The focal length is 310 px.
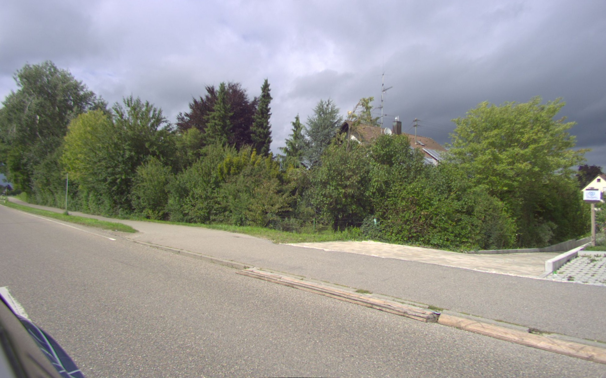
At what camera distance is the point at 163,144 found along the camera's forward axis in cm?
2752

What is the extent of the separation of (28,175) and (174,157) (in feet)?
151

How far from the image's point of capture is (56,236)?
10.8 metres

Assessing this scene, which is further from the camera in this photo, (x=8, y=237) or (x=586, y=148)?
(x=586, y=148)

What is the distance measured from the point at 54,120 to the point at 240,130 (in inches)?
1318

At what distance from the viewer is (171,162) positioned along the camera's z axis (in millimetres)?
26784

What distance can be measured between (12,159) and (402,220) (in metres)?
69.2

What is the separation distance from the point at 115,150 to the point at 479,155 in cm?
2484

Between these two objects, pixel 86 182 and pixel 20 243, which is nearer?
pixel 20 243

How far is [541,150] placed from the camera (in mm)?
14197

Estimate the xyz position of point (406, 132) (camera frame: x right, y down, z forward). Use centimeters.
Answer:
(445, -221, 1293)

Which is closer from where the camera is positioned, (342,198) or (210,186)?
(342,198)

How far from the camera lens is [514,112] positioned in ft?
48.9

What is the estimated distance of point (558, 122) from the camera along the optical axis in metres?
14.2

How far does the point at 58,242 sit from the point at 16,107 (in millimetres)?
48183

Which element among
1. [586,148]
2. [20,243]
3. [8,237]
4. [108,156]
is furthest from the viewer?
[108,156]

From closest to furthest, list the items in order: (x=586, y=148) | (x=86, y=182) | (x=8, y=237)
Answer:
(x=8, y=237) → (x=586, y=148) → (x=86, y=182)

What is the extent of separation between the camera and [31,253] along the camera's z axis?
25.5 ft

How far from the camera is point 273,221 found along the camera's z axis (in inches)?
599

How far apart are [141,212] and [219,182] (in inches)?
378

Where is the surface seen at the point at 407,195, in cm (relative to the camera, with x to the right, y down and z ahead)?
(402, 27, 1153)

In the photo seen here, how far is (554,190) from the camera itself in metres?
17.2

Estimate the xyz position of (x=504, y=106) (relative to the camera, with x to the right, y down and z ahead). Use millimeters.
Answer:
(9665, -3714, 14788)
